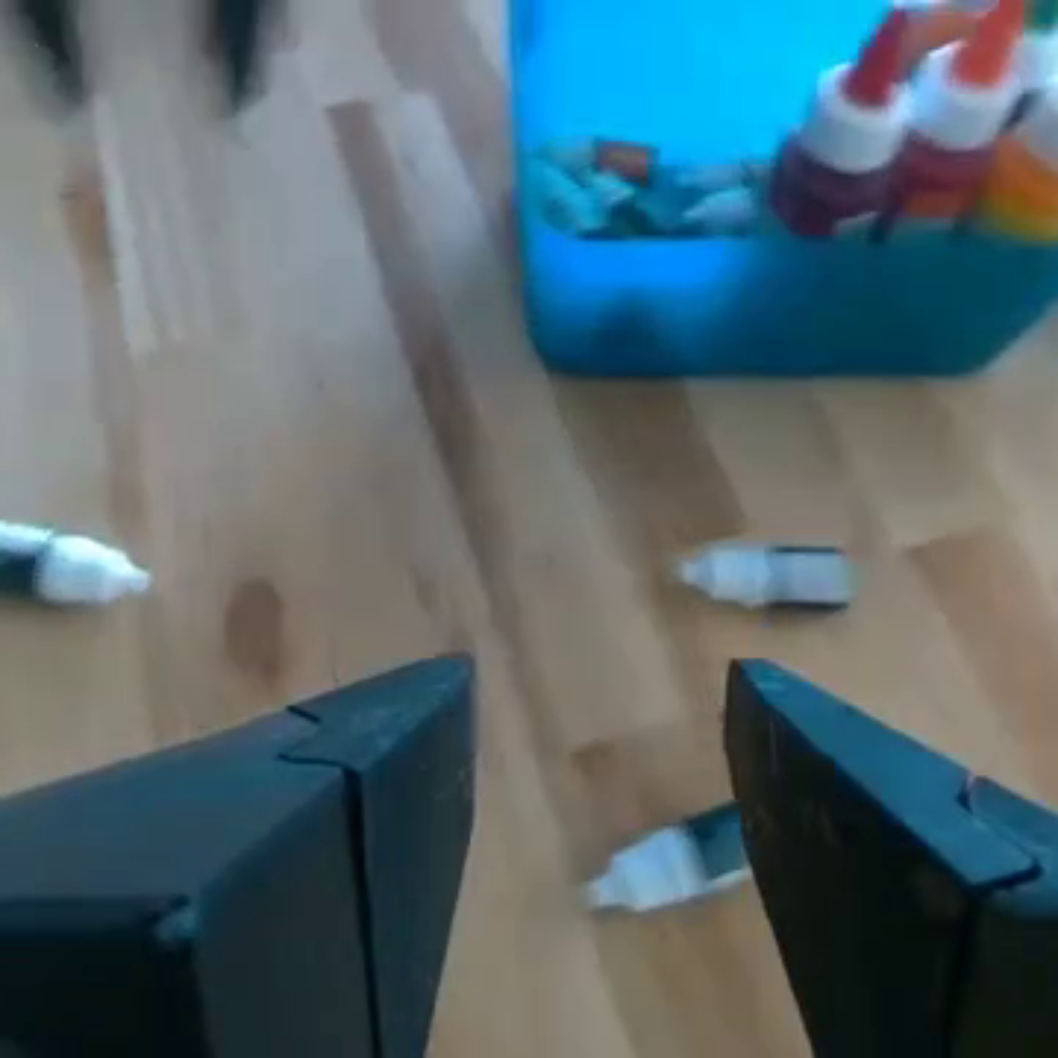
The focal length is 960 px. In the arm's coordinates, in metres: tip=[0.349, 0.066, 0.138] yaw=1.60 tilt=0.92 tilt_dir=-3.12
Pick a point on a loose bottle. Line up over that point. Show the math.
Loose bottle: pixel (668, 862)
Where the gripper would land: (564, 927)
Offset right in the picture: about 0.025 m
Offset up in the picture: about 0.013 m
Picture right, in the arm's axes = (cos(yaw), sin(yaw)) = (cos(1.60), sin(1.60)) = (-0.029, 1.000)
Picture up, in the arm's axes = (-sin(yaw), cos(yaw)) = (-1.000, -0.029)
Move = offset right * picture right + offset up * picture up = 0.025 * (-0.029, 1.000) + 0.013 * (-1.000, -0.029) = (-0.014, 0.025) m
Target = tip + move = (0.349, 0.066) + (-0.014, 0.025) = (0.335, 0.091) m
Distance to move = sqrt((-0.014)^2 + 0.025^2) = 0.029 m
Lined up before moving (within 0.02 m)? 0.029 >= 0.02, so no
